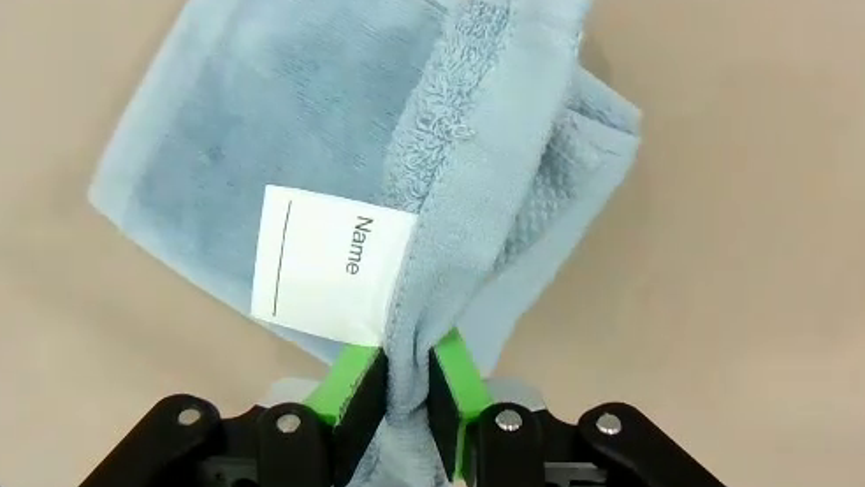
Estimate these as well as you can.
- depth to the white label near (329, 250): 122 millimeters
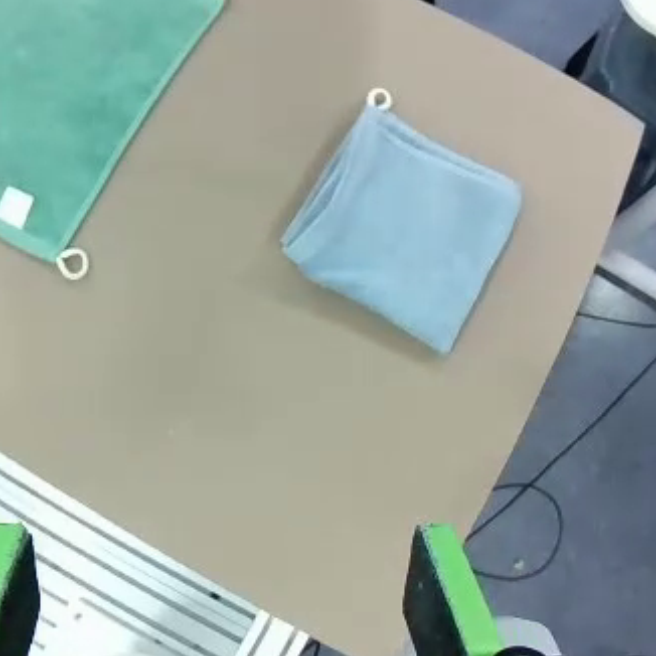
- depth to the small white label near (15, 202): 682 millimeters
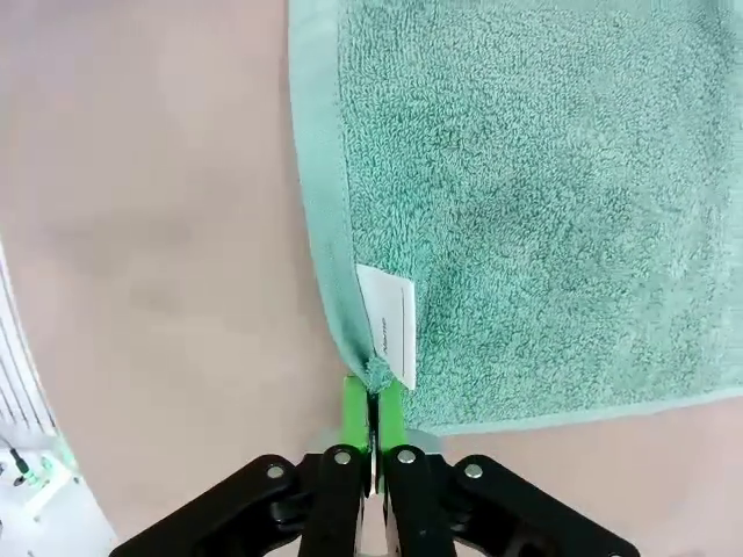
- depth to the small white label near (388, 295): 134 millimeters
